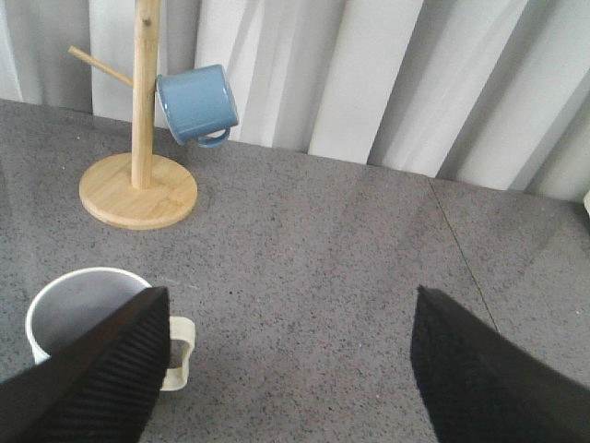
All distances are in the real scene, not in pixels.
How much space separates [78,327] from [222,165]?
32.6 cm

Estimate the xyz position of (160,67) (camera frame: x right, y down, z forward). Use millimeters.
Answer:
(-182, -198, 633)

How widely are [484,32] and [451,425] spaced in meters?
0.60

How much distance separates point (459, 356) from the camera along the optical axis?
8.7 centimetres

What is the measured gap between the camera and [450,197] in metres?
0.71

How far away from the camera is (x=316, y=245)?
559 mm

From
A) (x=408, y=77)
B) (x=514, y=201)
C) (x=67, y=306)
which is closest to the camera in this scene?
(x=67, y=306)

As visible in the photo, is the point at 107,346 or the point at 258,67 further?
the point at 258,67

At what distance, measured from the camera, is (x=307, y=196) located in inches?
24.80

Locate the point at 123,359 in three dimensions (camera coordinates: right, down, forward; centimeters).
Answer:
(-3.1, 2.7, 8.4)

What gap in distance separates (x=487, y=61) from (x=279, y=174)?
31.6cm

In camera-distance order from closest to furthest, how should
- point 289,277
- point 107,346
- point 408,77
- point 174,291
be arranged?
point 107,346 < point 174,291 < point 289,277 < point 408,77

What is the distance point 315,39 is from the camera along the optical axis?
1.990 ft

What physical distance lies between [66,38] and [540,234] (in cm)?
73.3

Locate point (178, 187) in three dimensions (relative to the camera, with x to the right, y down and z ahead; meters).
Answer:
(-0.140, -0.028, 0.561)

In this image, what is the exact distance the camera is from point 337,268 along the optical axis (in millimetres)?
538

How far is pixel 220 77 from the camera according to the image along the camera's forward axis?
468 millimetres

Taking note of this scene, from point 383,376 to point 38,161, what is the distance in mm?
466

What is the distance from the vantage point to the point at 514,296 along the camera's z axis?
58.0 centimetres

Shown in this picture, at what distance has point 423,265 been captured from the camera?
1.902ft

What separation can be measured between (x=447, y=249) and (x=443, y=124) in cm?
19.2

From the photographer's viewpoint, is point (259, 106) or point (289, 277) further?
point (259, 106)
